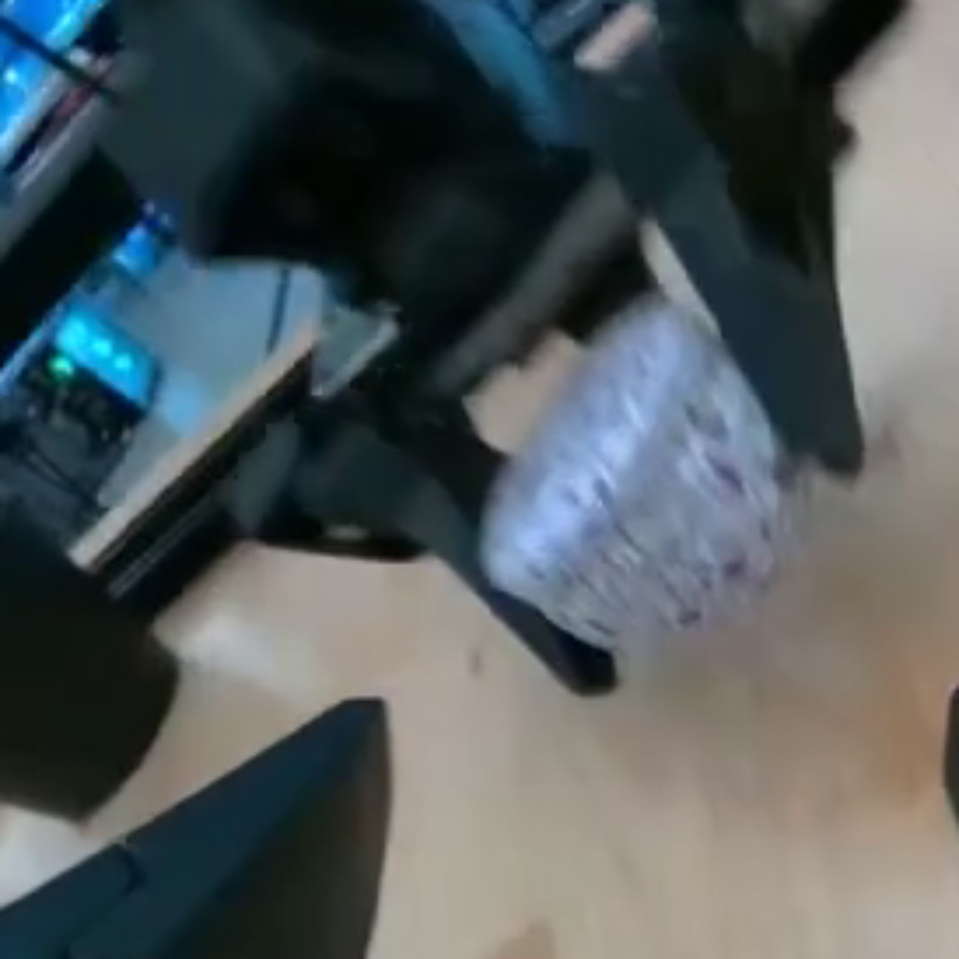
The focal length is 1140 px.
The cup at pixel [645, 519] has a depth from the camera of 207 millimeters.
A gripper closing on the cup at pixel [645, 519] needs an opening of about 55 millimeters.
